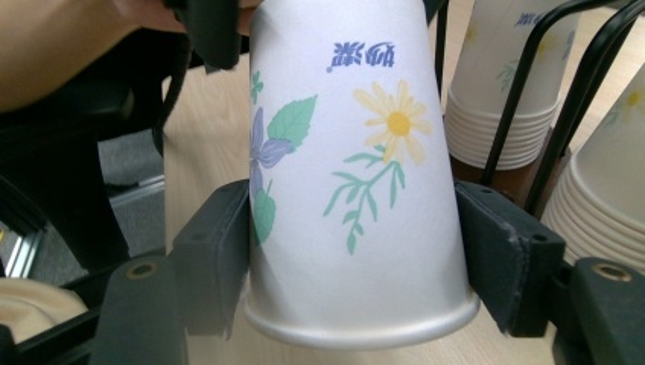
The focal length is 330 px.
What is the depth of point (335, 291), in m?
0.062
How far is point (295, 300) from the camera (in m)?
0.064
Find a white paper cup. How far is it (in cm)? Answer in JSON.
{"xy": [359, 277], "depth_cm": 6.2}
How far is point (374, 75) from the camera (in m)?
0.067
